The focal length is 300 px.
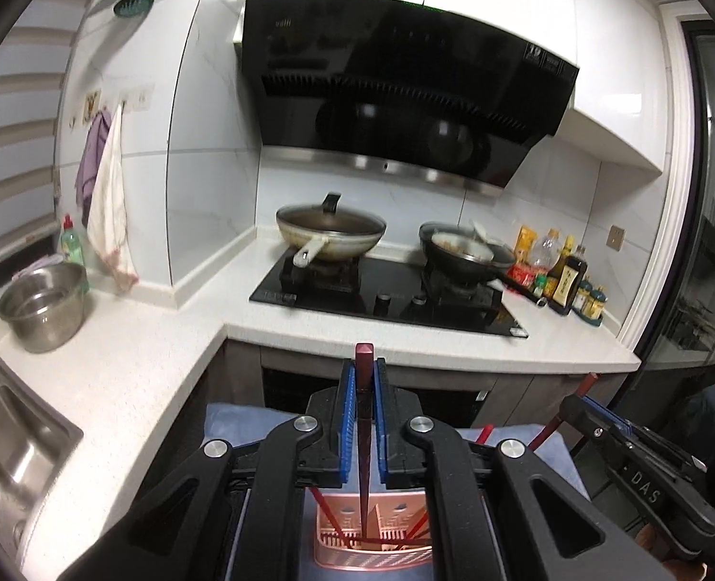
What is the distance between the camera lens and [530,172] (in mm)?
965

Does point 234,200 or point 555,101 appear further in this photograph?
point 234,200

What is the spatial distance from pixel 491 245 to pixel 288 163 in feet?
2.541

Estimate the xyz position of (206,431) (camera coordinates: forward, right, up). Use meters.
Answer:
(0.409, -0.257, -0.238)

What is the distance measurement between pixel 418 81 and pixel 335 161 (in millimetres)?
425

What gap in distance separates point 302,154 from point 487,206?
0.722 metres

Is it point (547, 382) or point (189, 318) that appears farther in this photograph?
point (547, 382)

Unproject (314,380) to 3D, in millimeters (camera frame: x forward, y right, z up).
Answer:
(676, -103, -216)

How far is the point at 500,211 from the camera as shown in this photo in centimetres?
104.2

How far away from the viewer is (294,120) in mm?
808

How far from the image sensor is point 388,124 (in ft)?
2.633

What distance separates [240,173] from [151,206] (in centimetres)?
41.0

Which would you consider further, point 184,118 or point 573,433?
point 573,433

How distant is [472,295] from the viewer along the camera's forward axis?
86.7 cm

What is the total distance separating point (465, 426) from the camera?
2.464 feet

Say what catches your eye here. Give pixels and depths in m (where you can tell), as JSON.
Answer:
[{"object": "dark red chopstick", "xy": [364, 439]}, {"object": "steel pot", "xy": [43, 305]}, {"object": "pink utensil basket", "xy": [373, 558]}, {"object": "black hob", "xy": [387, 300], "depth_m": 0.730}, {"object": "white L-shaped counter", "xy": [138, 357], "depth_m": 0.432}, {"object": "sink", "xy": [9, 448]}]

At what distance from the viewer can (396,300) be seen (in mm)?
802

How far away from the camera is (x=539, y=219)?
1.044 metres
